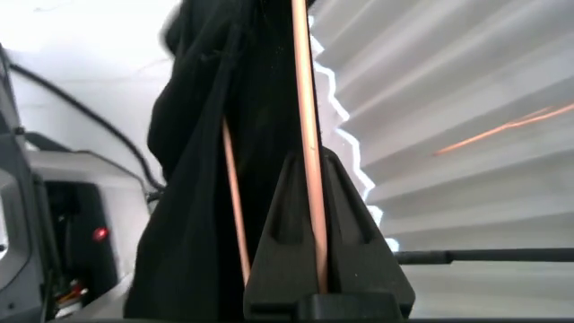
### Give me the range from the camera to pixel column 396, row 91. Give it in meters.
1.236m

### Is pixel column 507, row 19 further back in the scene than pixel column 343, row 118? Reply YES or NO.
NO

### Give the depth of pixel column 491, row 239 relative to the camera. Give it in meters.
1.032m

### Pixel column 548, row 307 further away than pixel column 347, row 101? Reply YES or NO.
NO

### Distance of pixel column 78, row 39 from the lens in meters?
1.028m

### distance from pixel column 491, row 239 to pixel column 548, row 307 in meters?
0.243m

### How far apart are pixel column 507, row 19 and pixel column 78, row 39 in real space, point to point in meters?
1.423m

